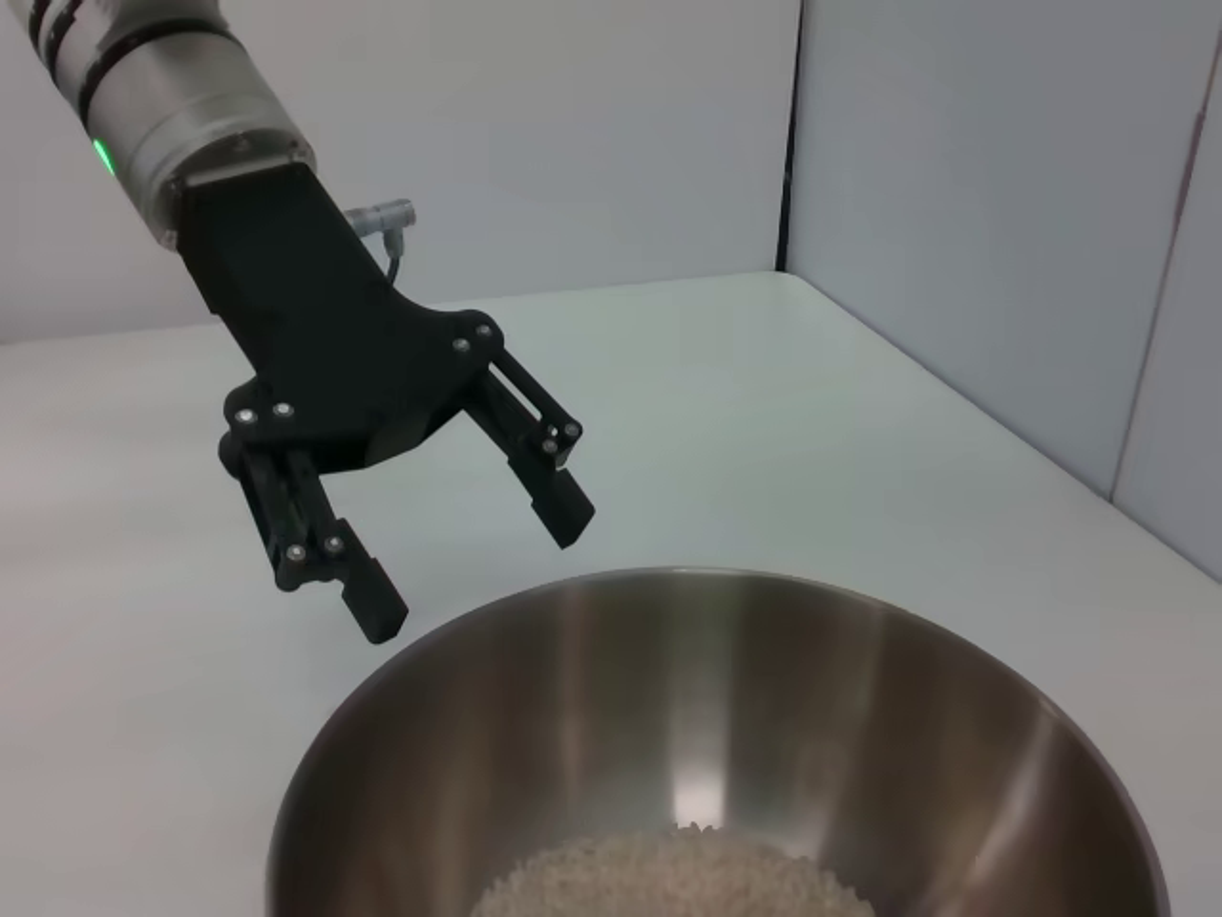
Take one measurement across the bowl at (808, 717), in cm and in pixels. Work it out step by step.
Real size ≈ 21.8 cm
Edges: (314, 744), (1089, 744)
Size in pixels = 1089 − 314 = 775 px
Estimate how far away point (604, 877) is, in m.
0.377
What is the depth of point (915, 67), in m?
0.711
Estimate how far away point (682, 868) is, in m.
0.381
